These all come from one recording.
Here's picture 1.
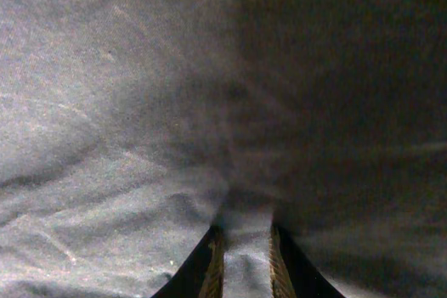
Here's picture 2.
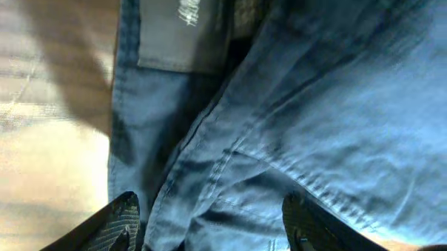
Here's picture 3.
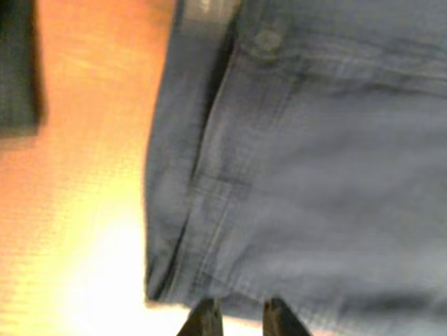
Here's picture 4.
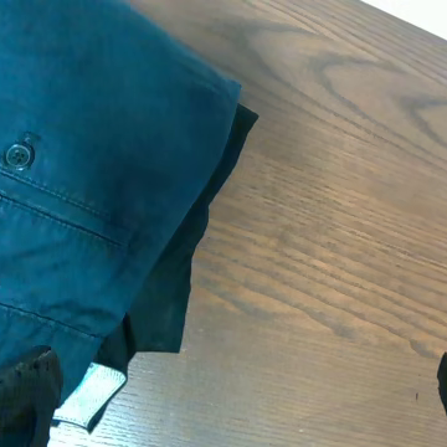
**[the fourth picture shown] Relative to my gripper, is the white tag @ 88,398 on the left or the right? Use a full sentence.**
To center on the white tag @ 88,398, the arm must translate left.

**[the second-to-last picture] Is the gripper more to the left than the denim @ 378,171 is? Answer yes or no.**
Yes

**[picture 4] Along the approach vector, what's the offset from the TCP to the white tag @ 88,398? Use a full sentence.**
The fingertips would come level with the white tag @ 88,398 after a forward move of 4.4 in.

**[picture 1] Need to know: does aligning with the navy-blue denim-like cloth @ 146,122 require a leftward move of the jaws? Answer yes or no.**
Yes

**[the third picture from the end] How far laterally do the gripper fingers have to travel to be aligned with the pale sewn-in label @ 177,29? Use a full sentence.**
Compared with the fingertips, the pale sewn-in label @ 177,29 sits off to the side by 0.4 in left.

